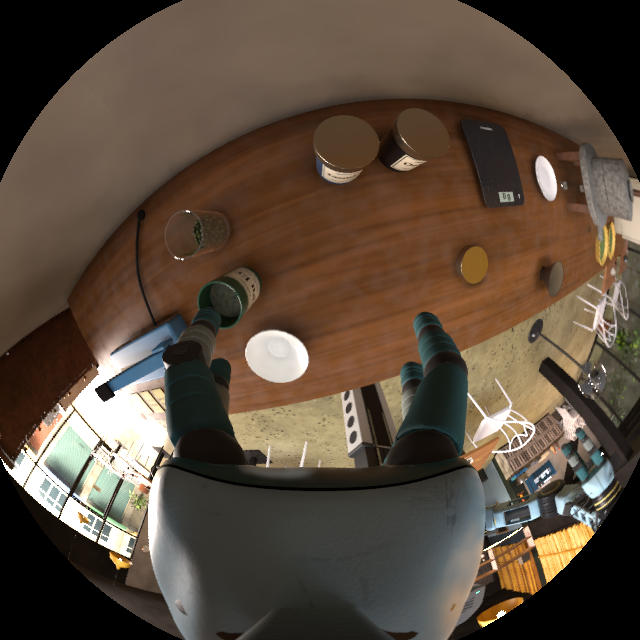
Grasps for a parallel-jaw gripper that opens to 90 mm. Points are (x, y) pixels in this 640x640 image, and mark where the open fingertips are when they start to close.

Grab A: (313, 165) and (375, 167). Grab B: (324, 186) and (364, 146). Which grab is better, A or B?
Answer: A

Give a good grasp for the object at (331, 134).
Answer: [[309, 144], [363, 175]]

